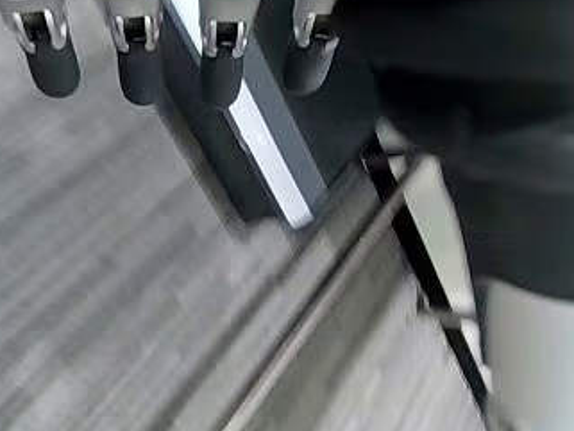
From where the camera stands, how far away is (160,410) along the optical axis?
2.541 feet

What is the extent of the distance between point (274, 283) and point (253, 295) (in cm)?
5.6

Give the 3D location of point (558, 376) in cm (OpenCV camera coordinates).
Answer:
(2.8, 1.7, 6.2)

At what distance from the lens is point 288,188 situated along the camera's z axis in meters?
0.778

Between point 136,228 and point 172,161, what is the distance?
0.392 ft

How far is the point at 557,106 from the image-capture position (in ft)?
0.161

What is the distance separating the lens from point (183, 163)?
0.837 m

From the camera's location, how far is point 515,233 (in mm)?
57

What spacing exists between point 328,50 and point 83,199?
62.4cm

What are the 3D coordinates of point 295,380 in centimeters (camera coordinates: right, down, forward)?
(1.2, 29.0, 99.0)

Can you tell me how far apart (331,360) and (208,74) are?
0.954 meters

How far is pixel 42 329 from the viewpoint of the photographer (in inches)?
25.76

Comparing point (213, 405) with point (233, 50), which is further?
point (213, 405)

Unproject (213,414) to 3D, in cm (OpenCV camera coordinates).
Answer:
(-11.5, 30.6, 85.0)

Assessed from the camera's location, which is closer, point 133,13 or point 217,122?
point 133,13

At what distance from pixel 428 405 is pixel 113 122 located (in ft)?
3.194

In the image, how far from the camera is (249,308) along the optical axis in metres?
0.923

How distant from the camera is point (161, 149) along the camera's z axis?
80.9 centimetres

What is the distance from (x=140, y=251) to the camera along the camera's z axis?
2.526 feet

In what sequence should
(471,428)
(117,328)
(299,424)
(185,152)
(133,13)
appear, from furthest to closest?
(471,428)
(299,424)
(185,152)
(117,328)
(133,13)

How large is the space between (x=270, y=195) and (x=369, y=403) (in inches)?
23.12

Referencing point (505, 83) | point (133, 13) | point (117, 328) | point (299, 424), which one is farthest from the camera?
point (299, 424)

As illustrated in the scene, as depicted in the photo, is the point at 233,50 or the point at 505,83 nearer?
the point at 505,83
